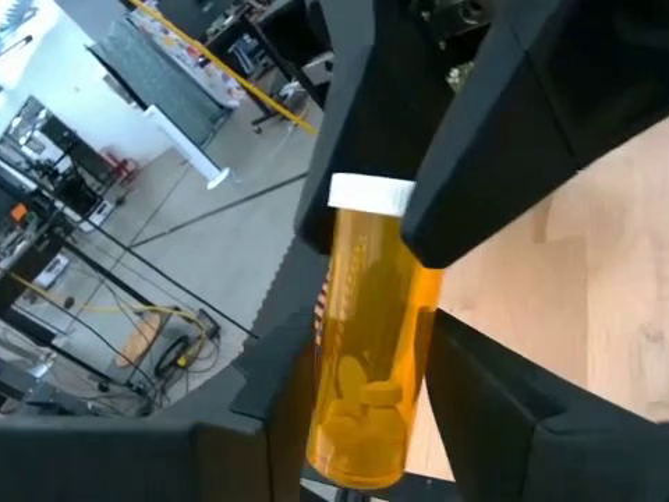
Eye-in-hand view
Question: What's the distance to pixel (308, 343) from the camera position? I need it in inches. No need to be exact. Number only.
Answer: 3

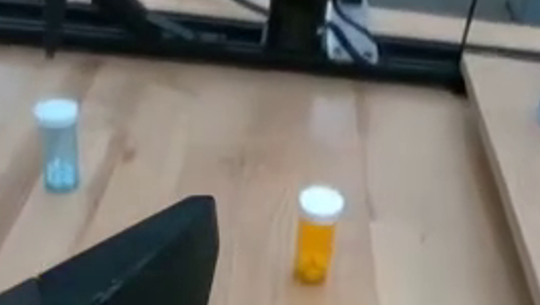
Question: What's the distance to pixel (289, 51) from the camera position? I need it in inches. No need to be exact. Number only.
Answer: 25

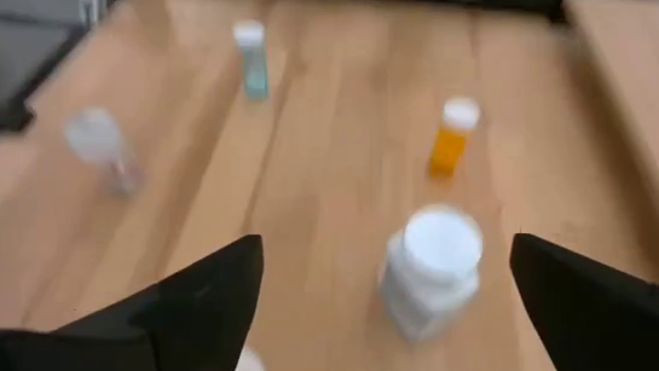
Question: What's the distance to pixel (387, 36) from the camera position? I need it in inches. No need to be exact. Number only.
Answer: 17

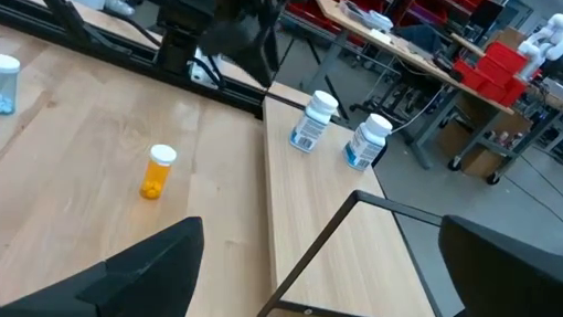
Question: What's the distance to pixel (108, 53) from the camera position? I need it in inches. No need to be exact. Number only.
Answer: 22

